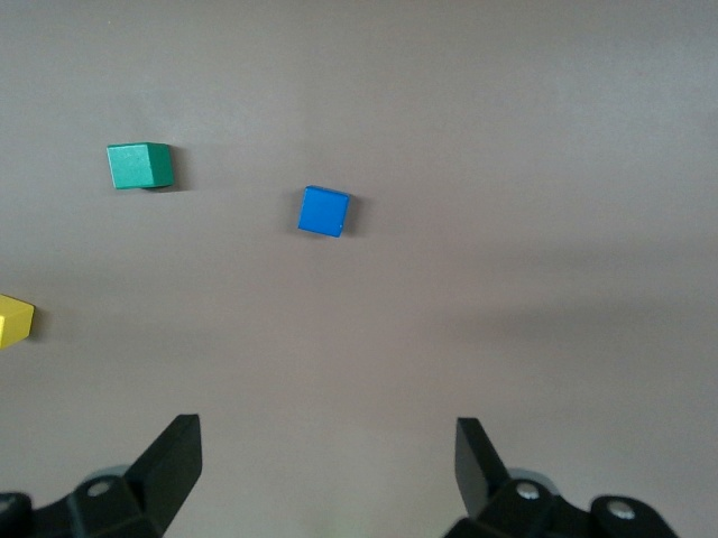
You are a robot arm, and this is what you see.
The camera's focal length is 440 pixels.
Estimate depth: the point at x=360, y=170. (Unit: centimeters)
53.2
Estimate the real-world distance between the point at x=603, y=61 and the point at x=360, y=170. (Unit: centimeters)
30.3
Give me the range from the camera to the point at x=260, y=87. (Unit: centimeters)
51.4
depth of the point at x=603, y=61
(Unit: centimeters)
49.0
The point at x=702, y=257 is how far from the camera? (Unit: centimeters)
53.7
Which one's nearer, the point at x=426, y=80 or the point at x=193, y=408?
point at x=426, y=80
